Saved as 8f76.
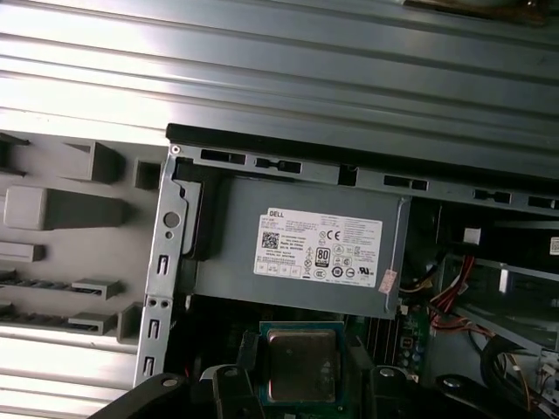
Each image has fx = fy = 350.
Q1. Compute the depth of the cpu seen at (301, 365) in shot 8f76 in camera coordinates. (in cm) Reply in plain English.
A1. 15.0 cm.

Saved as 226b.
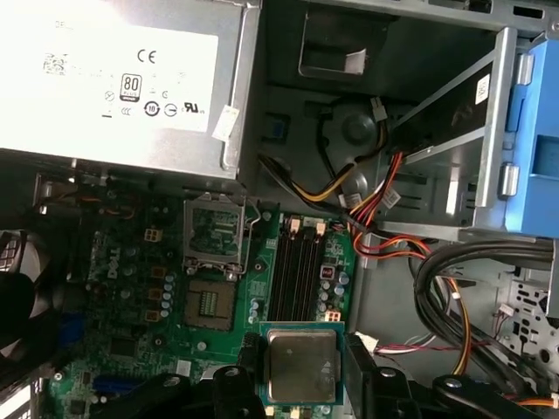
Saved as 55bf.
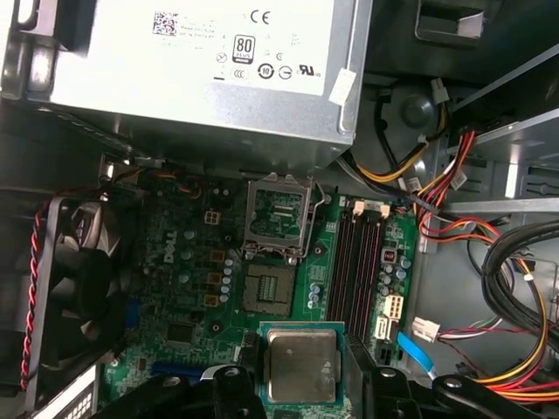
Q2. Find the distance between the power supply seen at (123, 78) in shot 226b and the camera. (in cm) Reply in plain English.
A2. Estimated at 15.0 cm.

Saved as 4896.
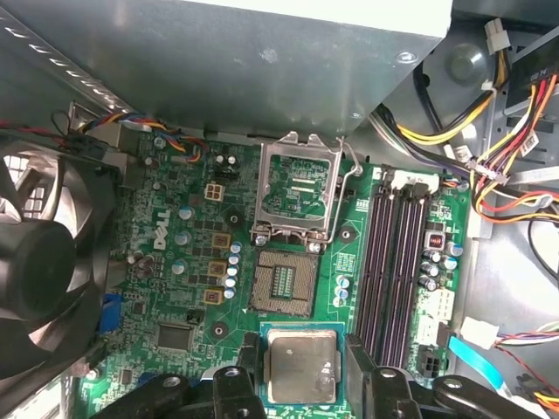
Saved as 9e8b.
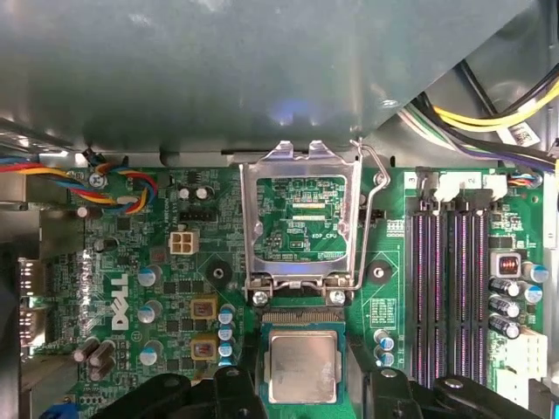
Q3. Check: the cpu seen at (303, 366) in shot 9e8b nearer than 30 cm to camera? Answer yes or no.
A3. Yes.

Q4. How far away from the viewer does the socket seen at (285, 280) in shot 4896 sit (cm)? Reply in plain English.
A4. I'd estimate 22.7 cm.

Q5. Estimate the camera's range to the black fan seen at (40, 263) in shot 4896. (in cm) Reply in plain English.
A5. Its depth is about 12.5 cm.

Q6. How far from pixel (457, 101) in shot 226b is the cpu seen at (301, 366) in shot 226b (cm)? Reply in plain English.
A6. Straight line: 16.1 cm.

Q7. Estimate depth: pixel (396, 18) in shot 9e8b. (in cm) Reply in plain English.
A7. Pixel (396, 18) in shot 9e8b sits about 5.2 cm away.

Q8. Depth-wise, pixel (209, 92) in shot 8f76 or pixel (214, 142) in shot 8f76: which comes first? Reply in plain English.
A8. Pixel (214, 142) in shot 8f76 is closest.

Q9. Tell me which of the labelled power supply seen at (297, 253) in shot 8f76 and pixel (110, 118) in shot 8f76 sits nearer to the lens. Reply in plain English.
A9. The labelled power supply seen at (297, 253) in shot 8f76.

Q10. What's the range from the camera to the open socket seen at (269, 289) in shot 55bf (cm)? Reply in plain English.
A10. Somewhere near 28.5 cm.

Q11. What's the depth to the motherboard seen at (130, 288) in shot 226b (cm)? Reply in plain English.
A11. About 28.8 cm from the camera.

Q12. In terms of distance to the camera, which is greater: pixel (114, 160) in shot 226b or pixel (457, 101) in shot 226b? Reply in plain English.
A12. Pixel (457, 101) in shot 226b is further away.

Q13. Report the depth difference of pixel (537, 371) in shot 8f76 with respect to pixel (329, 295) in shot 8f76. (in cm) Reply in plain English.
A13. Pixel (537, 371) in shot 8f76 is farther by 16.3 cm.

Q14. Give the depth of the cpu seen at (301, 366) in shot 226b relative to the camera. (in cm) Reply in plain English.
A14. 15.1 cm from the camera.

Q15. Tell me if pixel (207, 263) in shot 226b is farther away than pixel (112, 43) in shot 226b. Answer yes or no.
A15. Yes.

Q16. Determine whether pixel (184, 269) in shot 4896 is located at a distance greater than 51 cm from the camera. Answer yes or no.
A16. No.

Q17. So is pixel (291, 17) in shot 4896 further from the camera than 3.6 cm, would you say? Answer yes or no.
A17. Yes.

